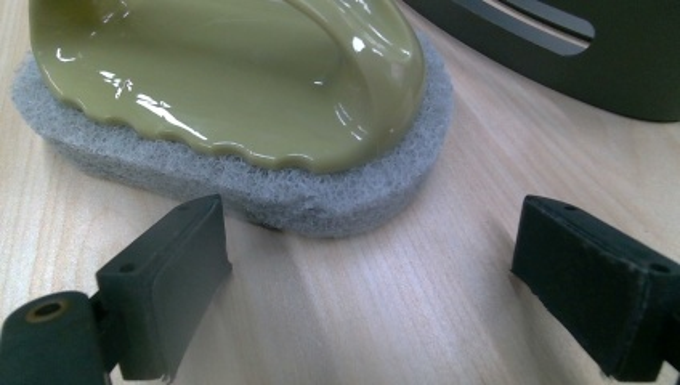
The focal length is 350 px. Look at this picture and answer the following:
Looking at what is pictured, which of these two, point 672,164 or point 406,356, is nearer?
point 406,356

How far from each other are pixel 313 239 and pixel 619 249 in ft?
0.24

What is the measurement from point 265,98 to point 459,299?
80 millimetres

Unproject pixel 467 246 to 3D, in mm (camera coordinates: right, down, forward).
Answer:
(39, 16, 104)

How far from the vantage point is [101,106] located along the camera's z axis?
0.09 metres

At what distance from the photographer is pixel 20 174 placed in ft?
0.38

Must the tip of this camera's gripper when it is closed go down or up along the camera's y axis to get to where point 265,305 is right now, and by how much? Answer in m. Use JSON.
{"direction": "down", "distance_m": 0.023}

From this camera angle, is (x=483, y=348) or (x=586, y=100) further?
(x=586, y=100)

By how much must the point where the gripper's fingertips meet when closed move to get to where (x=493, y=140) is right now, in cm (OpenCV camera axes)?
(4.5, -2.7, 1.0)

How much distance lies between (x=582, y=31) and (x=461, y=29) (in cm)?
5.3

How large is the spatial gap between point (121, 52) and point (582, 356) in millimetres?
151

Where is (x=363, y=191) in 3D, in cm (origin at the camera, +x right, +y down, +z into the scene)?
(0.7, 0.0, 9.6)

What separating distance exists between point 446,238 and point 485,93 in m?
0.06

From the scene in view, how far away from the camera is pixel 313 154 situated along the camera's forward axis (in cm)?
9.6

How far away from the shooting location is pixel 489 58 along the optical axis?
14.0 cm

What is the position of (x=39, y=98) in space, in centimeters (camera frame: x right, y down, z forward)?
(-8.6, -2.7, 9.9)

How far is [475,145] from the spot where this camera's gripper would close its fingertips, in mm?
47

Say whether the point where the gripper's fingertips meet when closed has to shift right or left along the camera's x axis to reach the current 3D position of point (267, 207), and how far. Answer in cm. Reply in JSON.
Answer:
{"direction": "left", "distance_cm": 2.9}

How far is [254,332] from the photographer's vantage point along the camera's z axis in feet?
0.30

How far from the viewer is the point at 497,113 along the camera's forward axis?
128mm

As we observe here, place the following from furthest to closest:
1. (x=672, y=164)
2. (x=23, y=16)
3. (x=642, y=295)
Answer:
(x=23, y=16)
(x=672, y=164)
(x=642, y=295)

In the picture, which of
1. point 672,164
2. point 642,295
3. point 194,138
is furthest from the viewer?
point 672,164

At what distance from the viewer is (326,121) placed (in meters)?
0.10

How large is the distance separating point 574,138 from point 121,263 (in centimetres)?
14.0

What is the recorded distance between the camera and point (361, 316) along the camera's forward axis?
3.75 inches

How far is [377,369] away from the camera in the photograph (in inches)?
3.51

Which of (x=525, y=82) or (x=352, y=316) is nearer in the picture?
(x=352, y=316)
